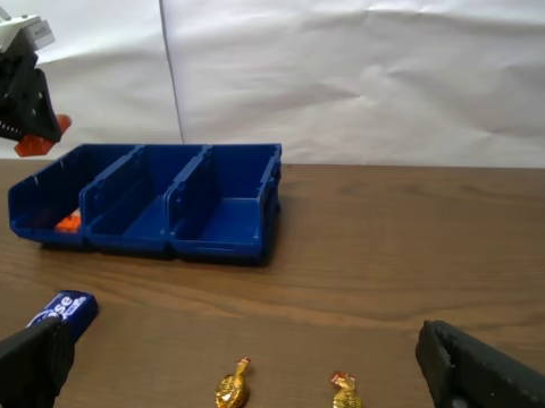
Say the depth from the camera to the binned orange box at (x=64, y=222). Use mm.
approximately 430 mm

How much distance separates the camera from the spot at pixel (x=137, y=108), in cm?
approximately 60.2 cm

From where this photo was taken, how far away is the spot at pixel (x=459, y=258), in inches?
approximately 15.4 in

